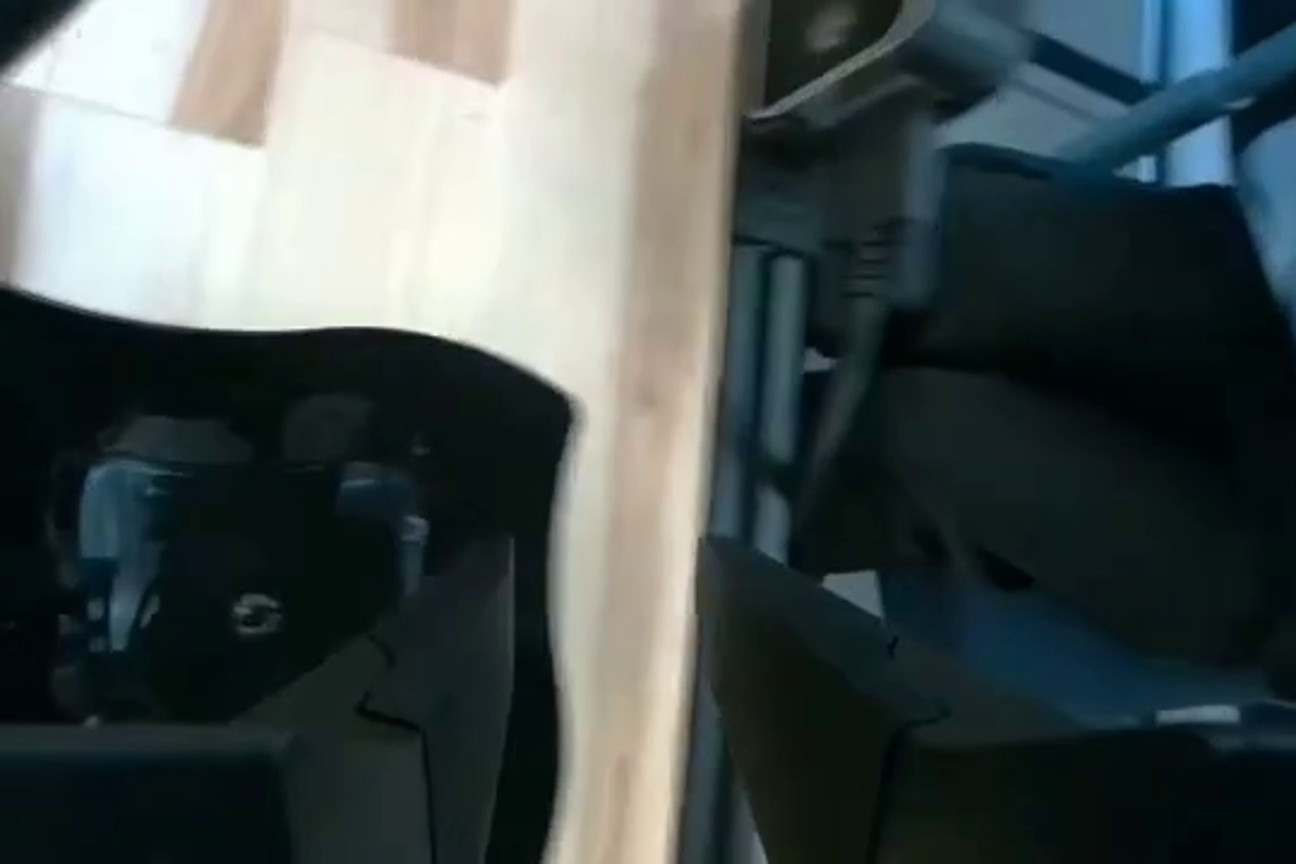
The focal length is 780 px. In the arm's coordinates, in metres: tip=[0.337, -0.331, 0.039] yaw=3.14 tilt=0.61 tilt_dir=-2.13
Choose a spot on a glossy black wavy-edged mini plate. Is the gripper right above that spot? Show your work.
Glossy black wavy-edged mini plate: at (214, 553)
Spot straight below the gripper: (571, 575)
Gap right in the image ~ -0.054 m
Gap up in the image ~ 0.004 m
Image right, in the arm's axes = (cos(yaw), sin(yaw)) = (cos(3.14), sin(3.14)) = (-1.000, 0.002)
Image up, in the arm's axes = (-sin(yaw), cos(yaw)) = (-0.002, -1.000)
Move = gap right * image right + gap up * image up = -0.054 * (-1.000, 0.002) + 0.004 * (-0.002, -1.000) = (0.054, -0.004) m
New position = tip + move = (0.337, -0.331) + (0.054, -0.004) = (0.391, -0.335) m
Distance to move = sqrt(0.054**2 + (-0.004)**2) = 0.054 m
Lined up (within 0.02 m)? 0.054 >= 0.02, so no
